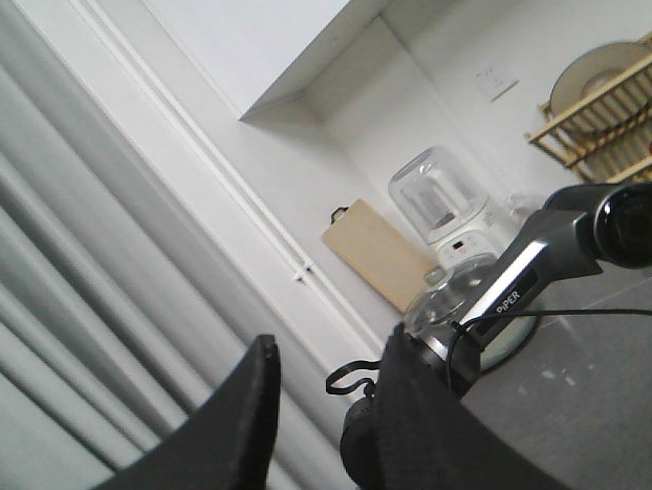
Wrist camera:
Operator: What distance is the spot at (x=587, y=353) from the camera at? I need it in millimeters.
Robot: Approximately 819 mm.
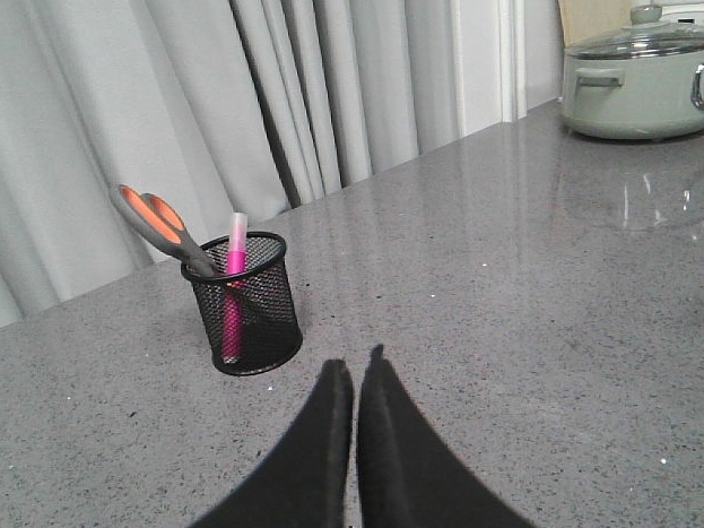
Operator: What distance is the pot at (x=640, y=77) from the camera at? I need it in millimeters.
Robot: Approximately 796 mm.
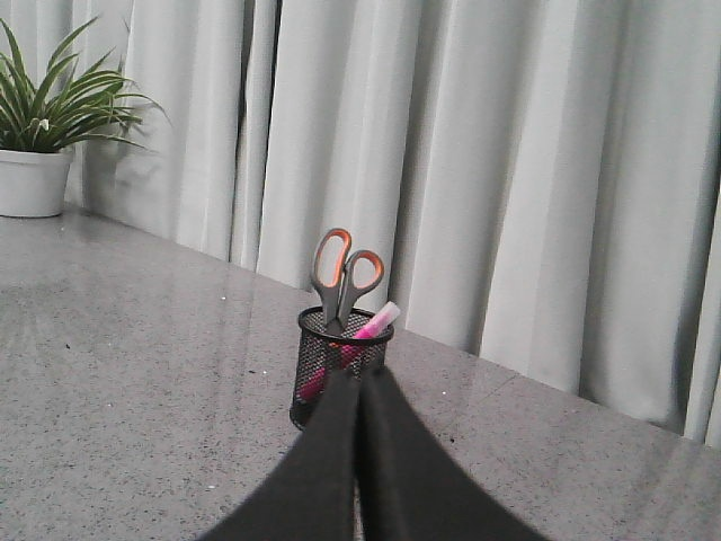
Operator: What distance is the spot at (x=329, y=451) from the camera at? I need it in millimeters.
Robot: Approximately 80 mm.
